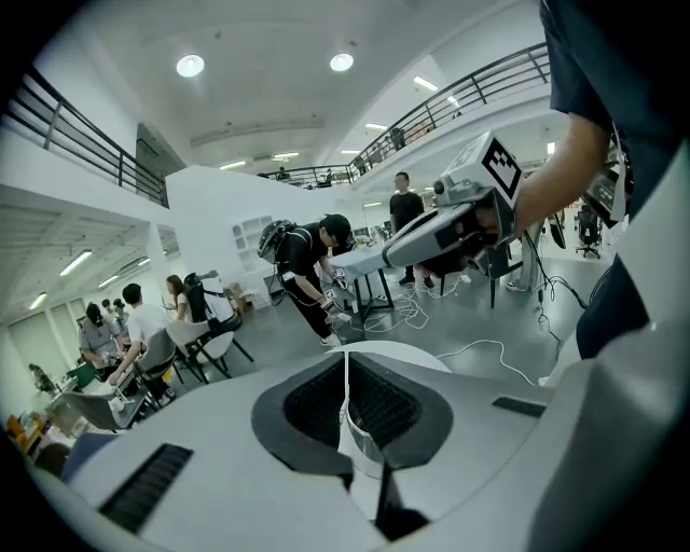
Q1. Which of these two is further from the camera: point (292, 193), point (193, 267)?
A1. Point (292, 193)

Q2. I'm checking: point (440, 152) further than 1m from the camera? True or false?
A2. True

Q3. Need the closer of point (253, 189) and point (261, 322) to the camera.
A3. Point (261, 322)

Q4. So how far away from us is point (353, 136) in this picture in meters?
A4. 6.54m

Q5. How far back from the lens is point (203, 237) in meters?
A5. 3.10m

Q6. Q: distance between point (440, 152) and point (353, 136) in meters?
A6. 5.41m

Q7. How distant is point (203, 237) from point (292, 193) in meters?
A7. 2.51m

